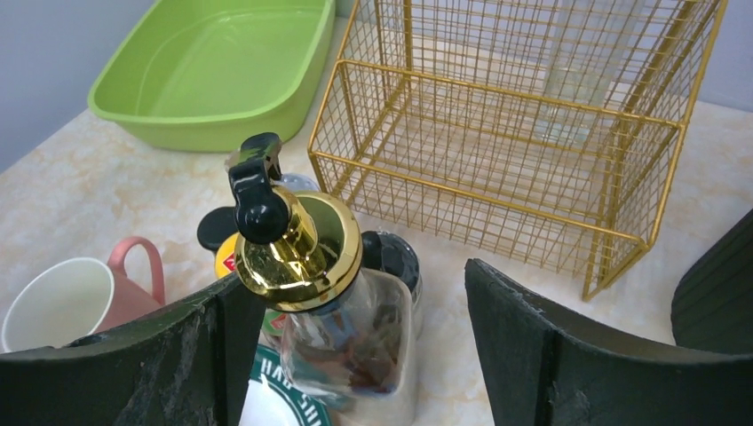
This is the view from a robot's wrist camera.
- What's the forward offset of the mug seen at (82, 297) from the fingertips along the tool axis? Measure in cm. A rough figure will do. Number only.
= 8
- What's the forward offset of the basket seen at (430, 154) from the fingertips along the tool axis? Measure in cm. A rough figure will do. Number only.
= 27
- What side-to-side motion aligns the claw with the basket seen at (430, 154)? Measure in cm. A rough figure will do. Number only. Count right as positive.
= 7
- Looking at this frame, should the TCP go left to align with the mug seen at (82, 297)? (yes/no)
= yes
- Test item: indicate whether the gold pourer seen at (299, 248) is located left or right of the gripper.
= left
